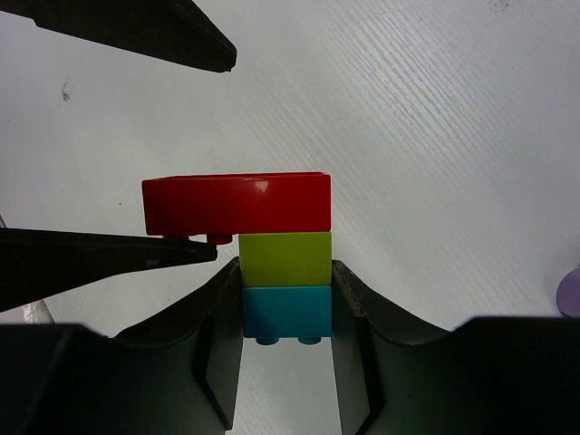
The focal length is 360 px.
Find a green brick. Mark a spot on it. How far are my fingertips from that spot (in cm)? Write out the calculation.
Where the fingertips would meet: pixel (287, 266), depth ≈ 14.9 cm
Green brick: pixel (276, 258), depth ≈ 12.4 cm
Forward = object depth − fingertip depth = 12.4 − 14.9 = -2.5 cm
Right of the fingertips ≈ -0.4 cm
Down from the fingertips ≈ -0.6 cm
Straight-line distance = √(forward² + right² + down²) = √((-2.5)² + (-0.4)² + (-0.6)²) = 2.6 cm
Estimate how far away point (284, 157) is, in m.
0.258
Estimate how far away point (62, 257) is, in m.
0.079
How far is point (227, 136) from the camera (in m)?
0.273
